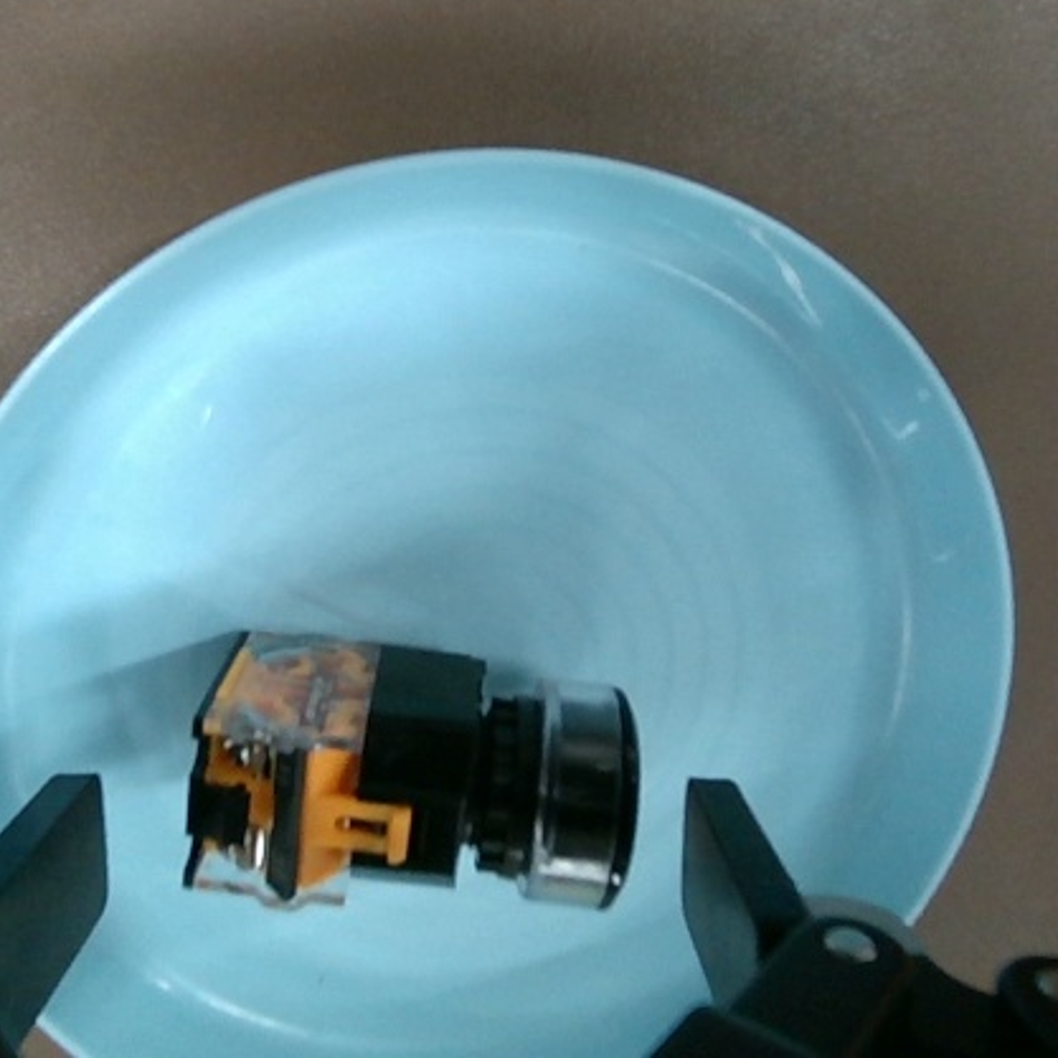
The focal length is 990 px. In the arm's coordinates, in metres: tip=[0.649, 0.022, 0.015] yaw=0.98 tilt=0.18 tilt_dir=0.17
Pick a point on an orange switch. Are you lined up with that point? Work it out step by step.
Orange switch: pixel (399, 767)
Spot straight below the gripper: (392, 831)
Error right in the picture ≈ 0.001 m
Error up in the picture ≈ 0.022 m
Picture right, in the arm's axes = (cos(yaw), sin(yaw)) = (cos(0.98), sin(0.98)) = (0.557, 0.830)
Picture up, in the arm's axes = (-sin(yaw), cos(yaw)) = (-0.830, 0.557)
Move = error right × picture right + error up × picture up = 0.001 × (0.557, 0.830) + 0.022 × (-0.830, 0.557) = (-0.018, 0.013) m
New position = tip + move = (0.649, 0.022) + (-0.018, 0.013) = (0.631, 0.035) m
Distance to move = √((-0.018)² + 0.013²) = 0.022 m
Lined up (within 0.02 m)? 0.022 ≥ 0.02, so no
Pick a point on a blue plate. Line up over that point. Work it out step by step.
Blue plate: pixel (650, 424)
Spot straight below the gripper: (392, 831)
Error right in the picture ≈ 0.048 m
Error up in the picture ≈ 0.066 m
Picture right, in the arm's axes = (cos(yaw), sin(yaw)) = (cos(0.98), sin(0.98)) = (0.557, 0.830)
Picture up, in the arm's axes = (-sin(yaw), cos(yaw)) = (-0.830, 0.557)
Move = error right × picture right + error up × picture up = 0.048 × (0.557, 0.830) + 0.066 × (-0.830, 0.557) = (-0.028, 0.077) m
New position = tip + move = (0.649, 0.022) + (-0.028, 0.077) = (0.621, 0.099) m
Distance to move = √((-0.028)² + 0.077²) = 0.082 m
Already lined up (within 0.02 m)? 0.082 ≥ 0.02, so no
